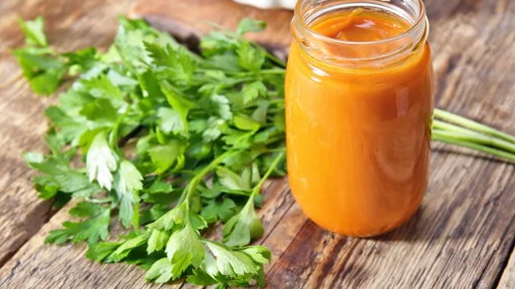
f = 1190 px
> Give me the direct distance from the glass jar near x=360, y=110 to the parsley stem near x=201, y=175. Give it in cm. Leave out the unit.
11.0
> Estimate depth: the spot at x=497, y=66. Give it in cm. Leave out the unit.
75.8
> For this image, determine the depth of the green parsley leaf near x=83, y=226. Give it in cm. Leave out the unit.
66.0
